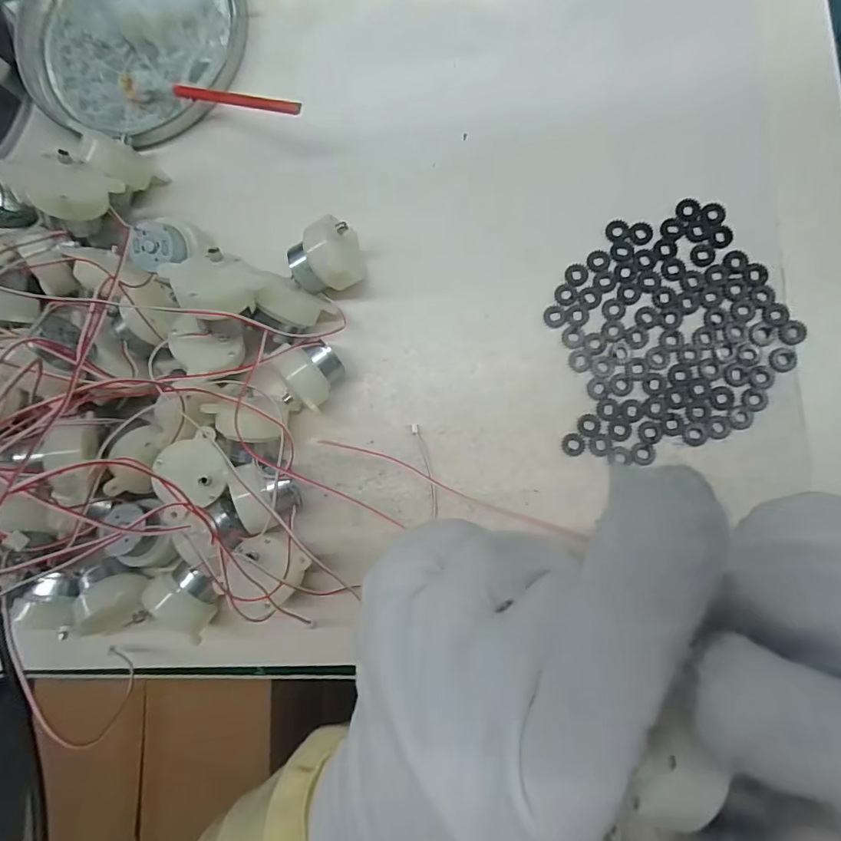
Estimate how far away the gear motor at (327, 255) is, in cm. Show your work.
Edge pixels: (286, 256), (363, 256)
Actual size ≈ 3.7 cm
Size in pixels = 363 - 286 = 77 px
Focal length ≈ 480 px
Distance from the camera = focal length × actual size / size in pixels = 480 × 3.7 / 77 = 23.1 cm
